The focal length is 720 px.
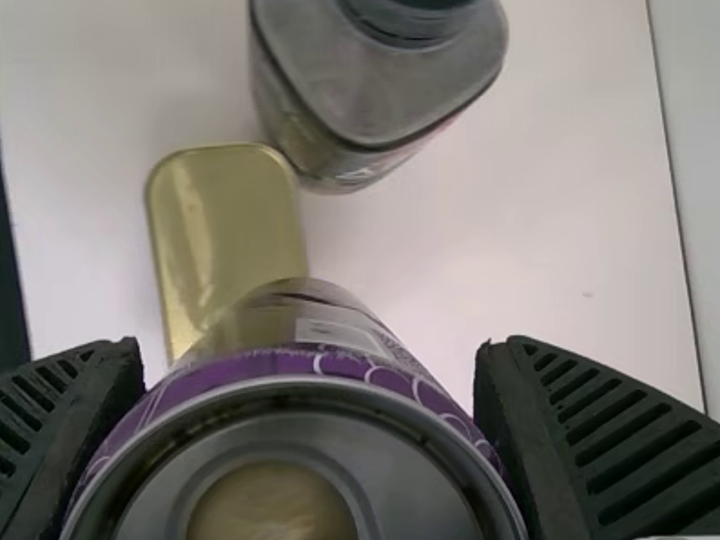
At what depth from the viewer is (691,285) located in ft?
1.137

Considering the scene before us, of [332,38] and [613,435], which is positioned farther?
[332,38]

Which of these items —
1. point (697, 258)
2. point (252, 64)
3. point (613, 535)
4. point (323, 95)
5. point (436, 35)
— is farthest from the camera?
point (697, 258)

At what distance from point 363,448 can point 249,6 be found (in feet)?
0.520

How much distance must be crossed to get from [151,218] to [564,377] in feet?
0.638

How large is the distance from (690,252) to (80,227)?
0.281 meters

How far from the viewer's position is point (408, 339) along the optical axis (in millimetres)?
320

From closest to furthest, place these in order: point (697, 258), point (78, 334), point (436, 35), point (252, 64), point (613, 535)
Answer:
point (613, 535)
point (436, 35)
point (252, 64)
point (78, 334)
point (697, 258)

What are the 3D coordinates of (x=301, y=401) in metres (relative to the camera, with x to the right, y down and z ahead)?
(-0.007, 0.015, 0.081)

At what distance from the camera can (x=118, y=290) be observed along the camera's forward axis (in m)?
0.301

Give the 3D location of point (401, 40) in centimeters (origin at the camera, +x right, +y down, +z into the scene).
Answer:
(1.0, -5.4, 17.2)

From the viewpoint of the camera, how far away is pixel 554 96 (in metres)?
0.339

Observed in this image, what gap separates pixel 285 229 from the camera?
0.868 feet

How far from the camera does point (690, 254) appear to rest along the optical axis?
13.59 inches

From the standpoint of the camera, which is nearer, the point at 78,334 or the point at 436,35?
the point at 436,35

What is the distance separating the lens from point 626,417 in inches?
3.52

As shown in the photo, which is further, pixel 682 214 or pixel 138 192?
pixel 682 214

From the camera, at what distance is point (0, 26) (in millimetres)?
302

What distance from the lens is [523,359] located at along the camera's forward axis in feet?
0.352

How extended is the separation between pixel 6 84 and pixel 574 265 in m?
0.261

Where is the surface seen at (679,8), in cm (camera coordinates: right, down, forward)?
(14.7, -12.0, 33.2)

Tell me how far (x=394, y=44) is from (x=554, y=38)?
0.194 m

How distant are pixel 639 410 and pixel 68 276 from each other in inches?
10.29
